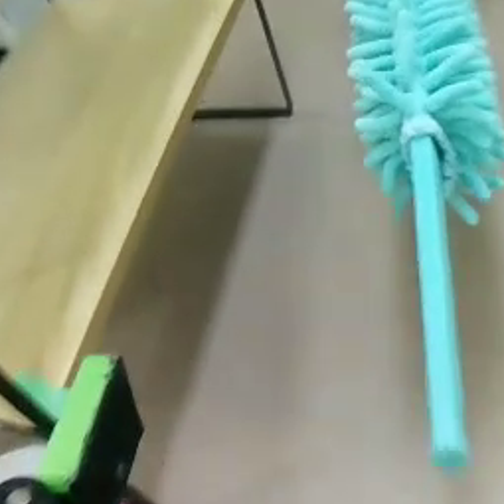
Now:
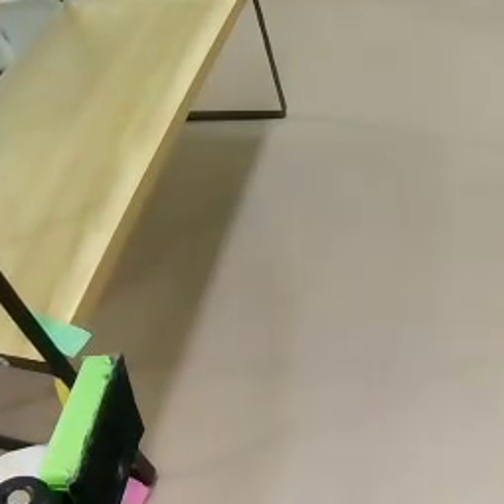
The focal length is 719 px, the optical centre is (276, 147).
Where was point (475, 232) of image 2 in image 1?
[497, 244]
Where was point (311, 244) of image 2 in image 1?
[322, 258]
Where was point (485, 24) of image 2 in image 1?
[501, 6]
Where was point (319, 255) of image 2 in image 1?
[331, 272]
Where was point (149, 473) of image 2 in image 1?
out of view
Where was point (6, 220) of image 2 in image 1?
out of view
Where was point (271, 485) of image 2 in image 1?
out of view
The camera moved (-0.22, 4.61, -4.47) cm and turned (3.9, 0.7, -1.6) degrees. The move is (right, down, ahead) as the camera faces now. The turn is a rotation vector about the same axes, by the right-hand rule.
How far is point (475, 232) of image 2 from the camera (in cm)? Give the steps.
Match in image 1: (497, 244)
Lens distortion: too large to triangulate
Estimated depth ≈ 57.3 cm
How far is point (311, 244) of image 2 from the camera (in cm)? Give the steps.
Match in image 1: (322, 258)
Lens distortion: small
With the camera's turn undone = (322, 258) rotated by (-3.9, -0.7, 1.6) degrees = (310, 310)
Shift in y = 310 - 244 = 66 px
Pixels from centre = 310 - 147 = 163 px
Depth = (focal length · move down - pixels from centre · move ahead) / shift = (719 · 4.61 - 163 · (-4.47)) / 66 = (3314.59 - (-728.61)) / 66 = 4043.2 / 66 = 61.3 cm
